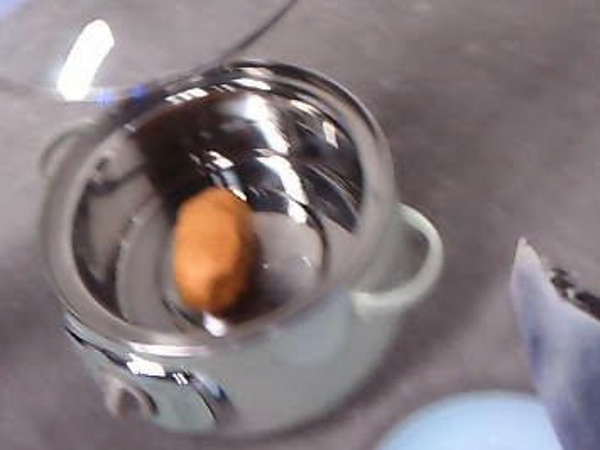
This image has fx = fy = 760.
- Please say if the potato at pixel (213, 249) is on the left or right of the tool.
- left
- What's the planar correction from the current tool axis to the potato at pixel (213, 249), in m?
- left by 0.028 meters; down by 0.183 meters
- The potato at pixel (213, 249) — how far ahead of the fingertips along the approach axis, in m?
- 0.328 meters
